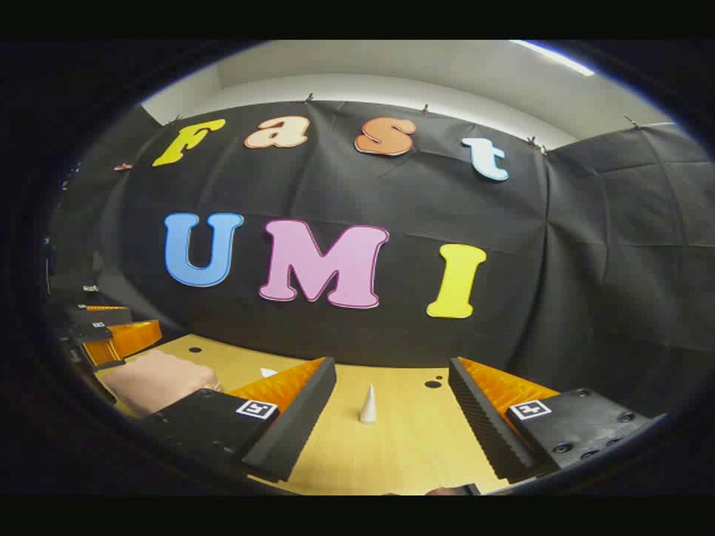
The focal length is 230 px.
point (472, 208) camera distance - 64.7 cm
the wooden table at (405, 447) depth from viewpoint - 32.3 cm
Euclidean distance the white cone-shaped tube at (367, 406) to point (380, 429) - 10.2 cm
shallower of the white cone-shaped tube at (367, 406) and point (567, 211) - the white cone-shaped tube at (367, 406)
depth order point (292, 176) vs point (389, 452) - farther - point (292, 176)
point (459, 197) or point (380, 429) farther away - point (459, 197)
